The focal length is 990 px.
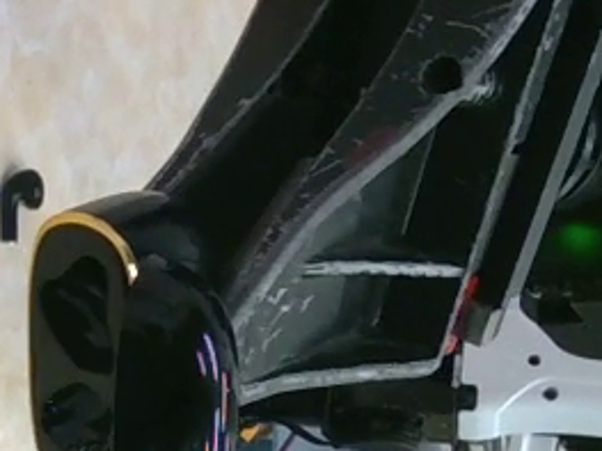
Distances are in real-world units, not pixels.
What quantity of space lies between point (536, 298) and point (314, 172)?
16.5 cm

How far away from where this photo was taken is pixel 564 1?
0.21 m

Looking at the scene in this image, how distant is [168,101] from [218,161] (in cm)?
35.6

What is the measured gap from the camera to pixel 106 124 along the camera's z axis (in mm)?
479

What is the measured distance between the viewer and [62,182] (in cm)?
44.3

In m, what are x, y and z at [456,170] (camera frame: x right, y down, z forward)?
(0.033, -0.011, 0.213)

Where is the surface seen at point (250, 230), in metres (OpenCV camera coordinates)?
(-0.009, 0.001, 0.182)

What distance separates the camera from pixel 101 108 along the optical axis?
0.48 metres

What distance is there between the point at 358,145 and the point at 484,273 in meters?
0.06

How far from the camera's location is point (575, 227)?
1.032ft

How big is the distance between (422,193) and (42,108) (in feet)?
0.84

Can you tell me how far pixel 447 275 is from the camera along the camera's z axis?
0.22 meters

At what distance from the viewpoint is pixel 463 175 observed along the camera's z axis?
213mm

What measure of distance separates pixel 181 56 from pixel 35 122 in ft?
0.49

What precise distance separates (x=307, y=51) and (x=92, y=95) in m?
0.28

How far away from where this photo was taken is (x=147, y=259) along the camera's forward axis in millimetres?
154

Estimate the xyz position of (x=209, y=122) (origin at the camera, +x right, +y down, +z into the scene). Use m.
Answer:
(-0.018, -0.020, 0.200)

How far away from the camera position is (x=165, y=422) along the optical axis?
147 millimetres
